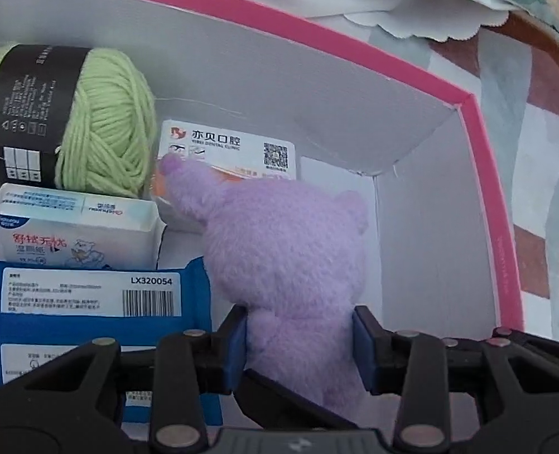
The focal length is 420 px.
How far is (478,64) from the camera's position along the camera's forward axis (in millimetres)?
371

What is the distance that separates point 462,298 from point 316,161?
0.140 meters

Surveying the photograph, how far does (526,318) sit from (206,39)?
1.116ft

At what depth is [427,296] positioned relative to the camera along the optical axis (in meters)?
0.226

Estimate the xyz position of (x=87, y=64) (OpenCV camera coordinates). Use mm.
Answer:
(-91, -75, 170)

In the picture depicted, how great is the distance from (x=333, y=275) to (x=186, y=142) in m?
0.120

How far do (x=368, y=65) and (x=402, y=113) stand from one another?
0.147 ft

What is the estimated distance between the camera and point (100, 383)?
76 millimetres

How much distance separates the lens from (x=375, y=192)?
29.8cm

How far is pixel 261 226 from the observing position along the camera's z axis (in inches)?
5.67

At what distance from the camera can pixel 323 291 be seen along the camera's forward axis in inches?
5.66

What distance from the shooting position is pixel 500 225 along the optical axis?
185 mm

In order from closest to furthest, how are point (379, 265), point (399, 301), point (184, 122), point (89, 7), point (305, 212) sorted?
point (305, 212)
point (89, 7)
point (184, 122)
point (399, 301)
point (379, 265)

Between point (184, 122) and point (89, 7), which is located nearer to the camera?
point (89, 7)

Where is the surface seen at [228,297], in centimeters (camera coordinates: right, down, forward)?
(-1.8, 2.5, 14.5)

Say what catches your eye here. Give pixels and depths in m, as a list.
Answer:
- purple plush toy (293, 264): 0.142 m
- white card box (232, 147): 0.230 m

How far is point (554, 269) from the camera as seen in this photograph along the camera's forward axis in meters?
0.367

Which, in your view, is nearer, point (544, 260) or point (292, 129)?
point (292, 129)
